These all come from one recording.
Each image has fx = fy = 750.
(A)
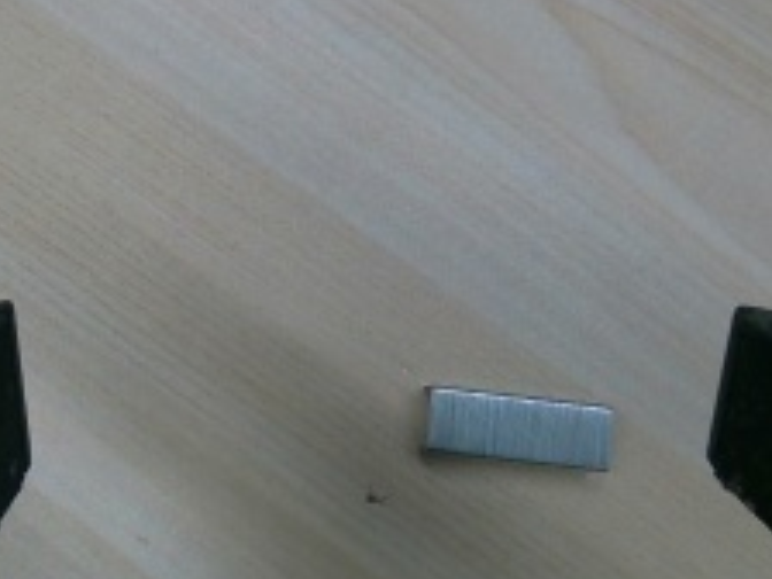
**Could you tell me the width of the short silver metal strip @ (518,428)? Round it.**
1 cm.

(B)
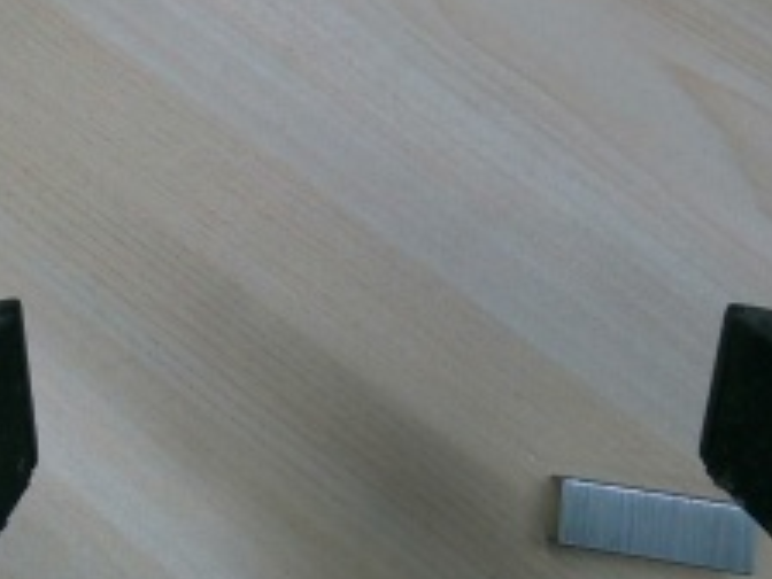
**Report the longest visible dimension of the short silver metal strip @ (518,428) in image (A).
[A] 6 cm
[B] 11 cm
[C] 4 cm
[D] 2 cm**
C

